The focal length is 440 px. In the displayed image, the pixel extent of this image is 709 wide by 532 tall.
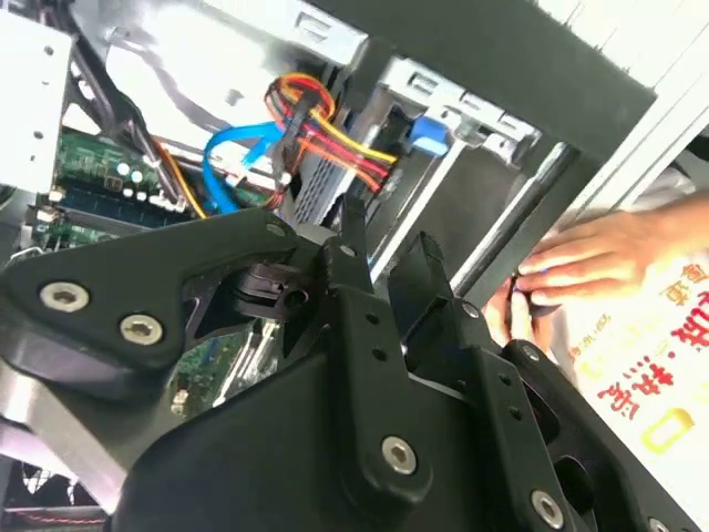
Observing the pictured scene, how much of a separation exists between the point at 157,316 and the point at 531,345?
0.10m

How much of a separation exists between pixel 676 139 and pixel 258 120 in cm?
41.4

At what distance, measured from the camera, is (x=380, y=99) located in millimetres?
204

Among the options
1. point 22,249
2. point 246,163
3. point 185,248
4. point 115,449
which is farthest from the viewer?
point 22,249

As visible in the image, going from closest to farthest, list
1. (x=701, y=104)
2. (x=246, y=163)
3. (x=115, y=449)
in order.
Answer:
(x=115, y=449), (x=246, y=163), (x=701, y=104)

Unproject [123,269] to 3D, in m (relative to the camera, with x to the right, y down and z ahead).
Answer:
(-0.039, 0.001, 0.075)

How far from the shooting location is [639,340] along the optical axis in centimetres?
63.1

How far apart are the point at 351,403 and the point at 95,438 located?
3.6 centimetres

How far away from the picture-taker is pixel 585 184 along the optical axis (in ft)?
0.69

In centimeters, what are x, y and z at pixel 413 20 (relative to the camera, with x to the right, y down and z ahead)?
(2.1, -8.3, 14.9)

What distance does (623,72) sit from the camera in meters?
0.18

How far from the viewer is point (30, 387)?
2.47 inches

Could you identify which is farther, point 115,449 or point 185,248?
point 185,248

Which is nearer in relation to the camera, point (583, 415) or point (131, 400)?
point (131, 400)

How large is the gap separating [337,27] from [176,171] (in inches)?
6.27

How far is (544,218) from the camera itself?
22.0cm

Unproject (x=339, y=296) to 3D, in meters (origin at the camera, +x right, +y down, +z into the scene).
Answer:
(-0.003, 0.007, 0.092)

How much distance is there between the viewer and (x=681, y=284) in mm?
611

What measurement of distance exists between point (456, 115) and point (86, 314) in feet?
0.55

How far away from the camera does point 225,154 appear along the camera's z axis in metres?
0.28

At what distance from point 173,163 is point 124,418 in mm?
230

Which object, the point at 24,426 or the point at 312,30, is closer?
the point at 24,426

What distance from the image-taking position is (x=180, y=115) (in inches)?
12.39
